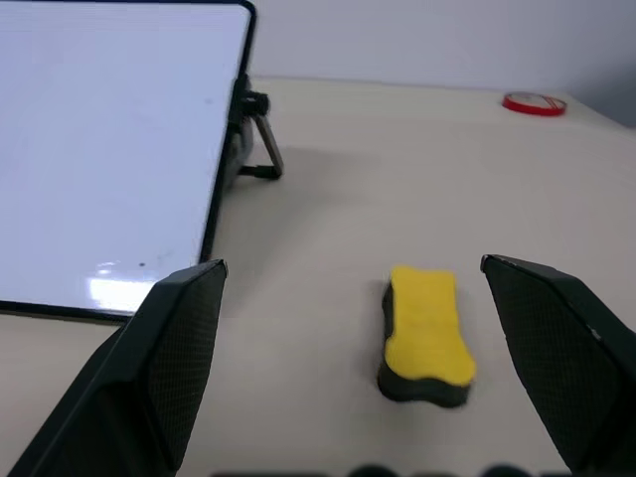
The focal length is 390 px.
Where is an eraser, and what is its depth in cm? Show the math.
Position in the image: (427, 337)
Endpoints: (384, 334), (464, 340)
Apparent size = √((464 − 384)² + (340 − 334)²) = 80 px
Physical size ≈ 3.4 cm
Distance from the camera = focal length × physical size ÷ apparent size = 390 × 3.4 ÷ 80 = 16.6 cm
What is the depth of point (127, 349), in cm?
6.2
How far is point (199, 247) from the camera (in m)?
0.20
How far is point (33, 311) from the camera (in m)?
0.19
